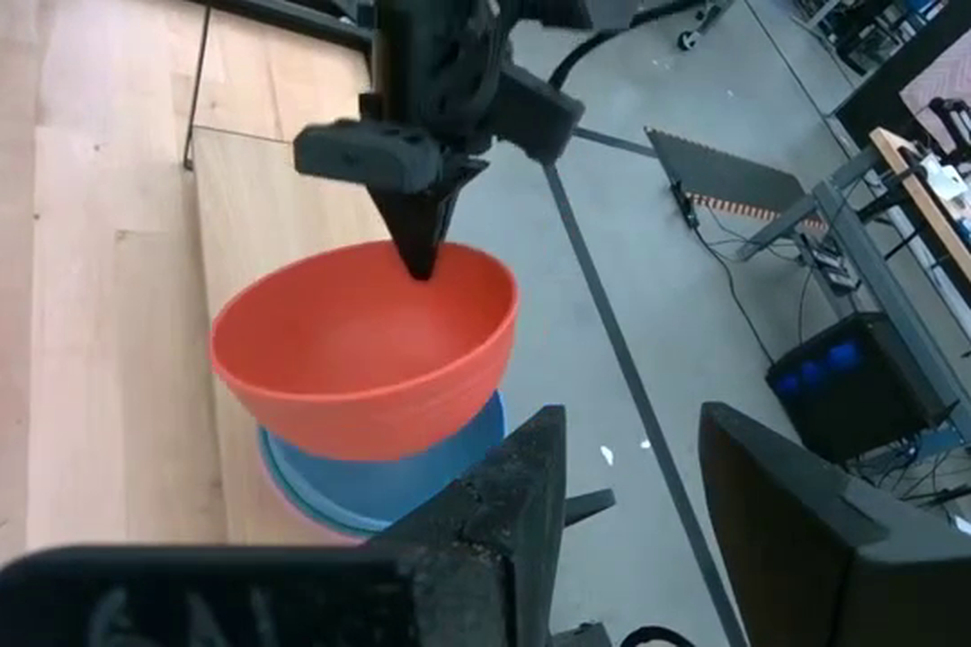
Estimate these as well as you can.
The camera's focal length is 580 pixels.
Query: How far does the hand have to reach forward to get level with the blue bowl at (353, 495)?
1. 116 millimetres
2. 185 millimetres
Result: 2. 185 millimetres
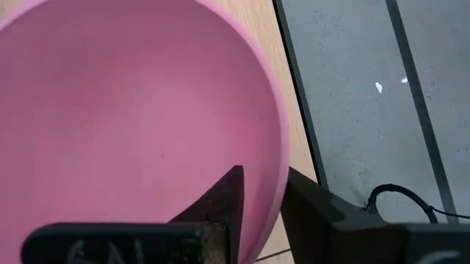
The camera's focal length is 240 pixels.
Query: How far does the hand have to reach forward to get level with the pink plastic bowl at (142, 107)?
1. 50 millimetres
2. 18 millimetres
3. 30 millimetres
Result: 1. 50 millimetres
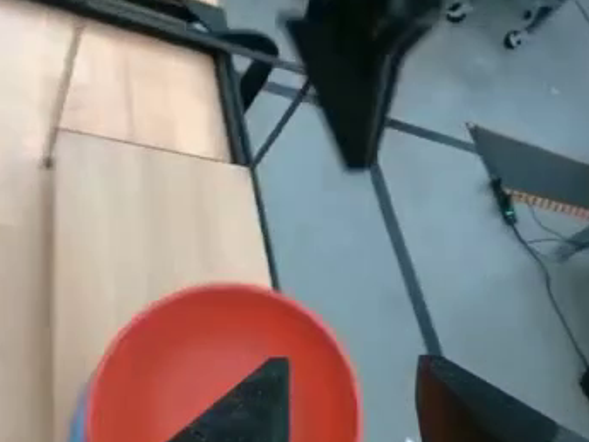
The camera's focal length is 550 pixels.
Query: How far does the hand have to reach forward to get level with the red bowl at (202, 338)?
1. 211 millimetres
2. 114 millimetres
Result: 1. 211 millimetres
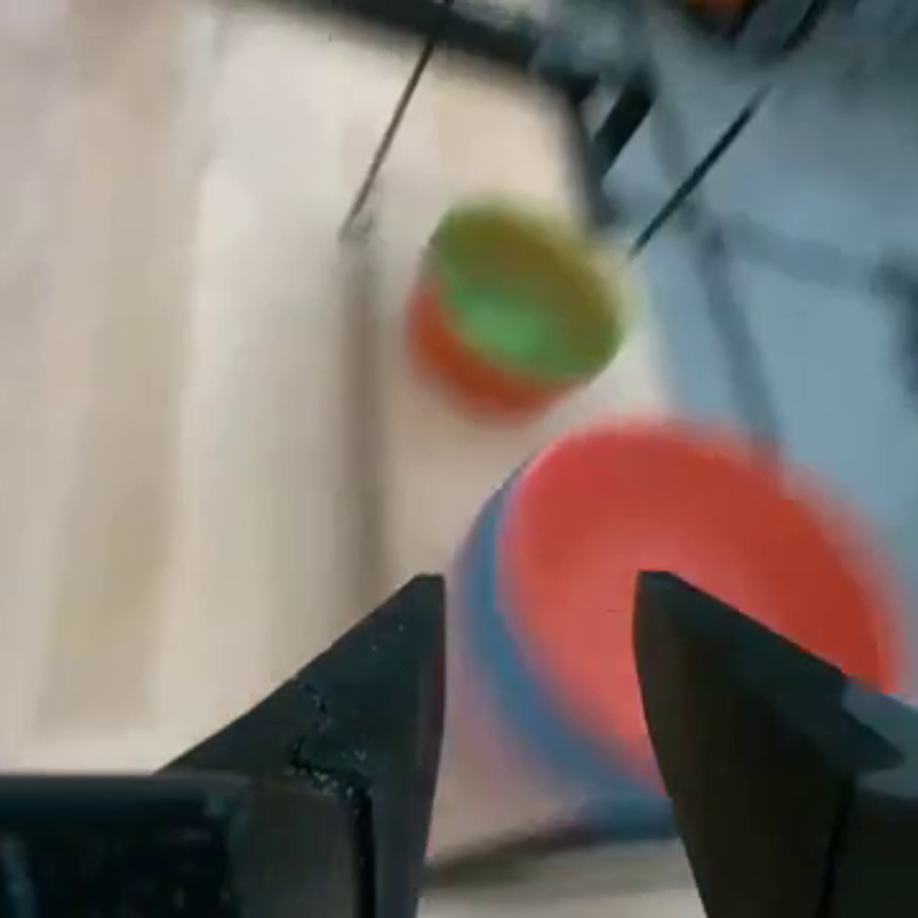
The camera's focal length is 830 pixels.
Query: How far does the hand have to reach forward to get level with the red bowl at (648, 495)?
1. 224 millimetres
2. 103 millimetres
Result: 1. 224 millimetres
